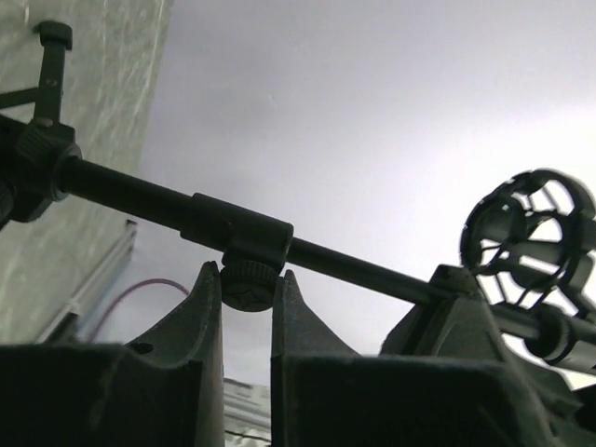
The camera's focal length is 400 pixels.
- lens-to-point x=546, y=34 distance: 48.2 centimetres
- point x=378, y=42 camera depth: 48.4 centimetres
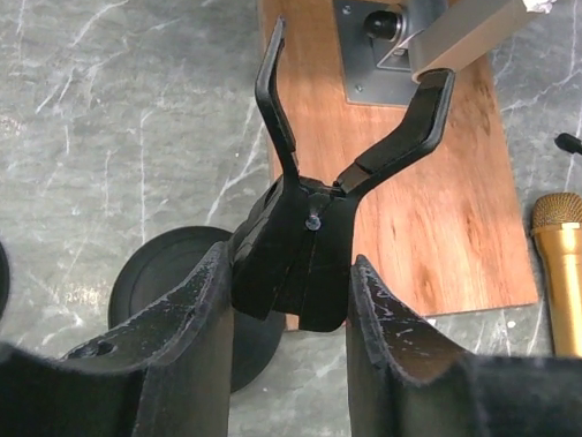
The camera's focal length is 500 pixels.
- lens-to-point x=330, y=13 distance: 41.3 centimetres
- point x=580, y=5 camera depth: 54.6 centimetres
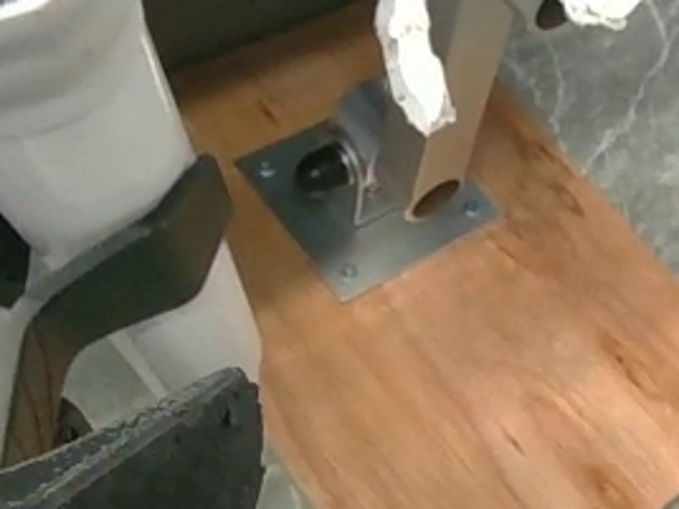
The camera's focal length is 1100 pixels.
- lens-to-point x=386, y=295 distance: 55.5 centimetres
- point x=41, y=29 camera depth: 14.3 centimetres
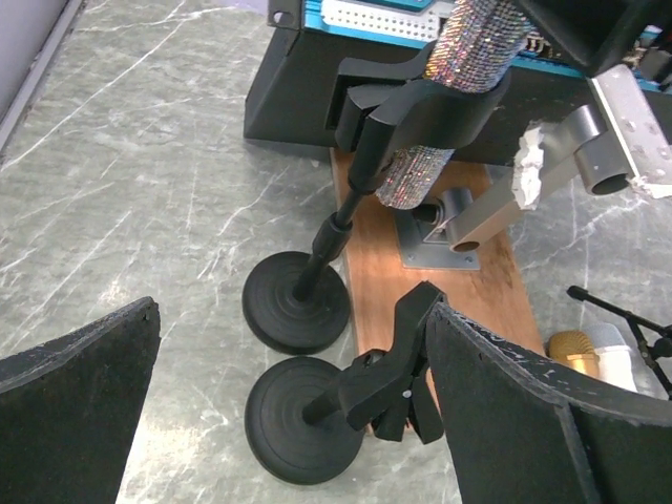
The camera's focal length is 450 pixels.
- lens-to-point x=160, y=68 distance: 56.5 centimetres
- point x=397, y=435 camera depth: 22.7 centimetres
